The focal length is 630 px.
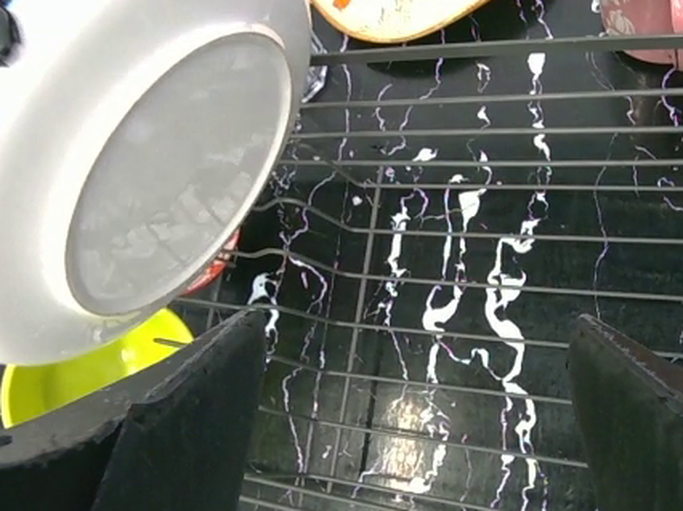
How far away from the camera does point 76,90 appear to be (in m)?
0.188

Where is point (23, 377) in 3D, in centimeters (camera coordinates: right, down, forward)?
(-17.4, 6.7, 36.7)

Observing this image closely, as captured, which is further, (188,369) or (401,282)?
(401,282)

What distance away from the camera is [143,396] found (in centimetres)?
9.8

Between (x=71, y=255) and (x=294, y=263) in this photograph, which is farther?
(x=294, y=263)

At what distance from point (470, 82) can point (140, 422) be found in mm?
376

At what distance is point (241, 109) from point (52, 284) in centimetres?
9.3

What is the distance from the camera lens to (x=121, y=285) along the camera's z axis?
0.792 ft

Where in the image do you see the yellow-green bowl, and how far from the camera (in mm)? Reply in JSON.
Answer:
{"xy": [74, 378], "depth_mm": 396}

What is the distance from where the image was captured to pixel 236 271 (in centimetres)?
46.4

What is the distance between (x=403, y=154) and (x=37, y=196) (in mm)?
272

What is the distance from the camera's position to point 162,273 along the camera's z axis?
25.9 centimetres

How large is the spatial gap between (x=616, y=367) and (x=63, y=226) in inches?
6.59

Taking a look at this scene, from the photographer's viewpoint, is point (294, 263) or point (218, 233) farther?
point (294, 263)

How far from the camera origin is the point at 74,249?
0.214m

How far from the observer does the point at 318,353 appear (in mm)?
419

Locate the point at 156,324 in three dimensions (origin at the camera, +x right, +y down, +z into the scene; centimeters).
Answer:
(-11.4, 4.3, 40.6)

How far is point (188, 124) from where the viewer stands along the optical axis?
0.231 meters
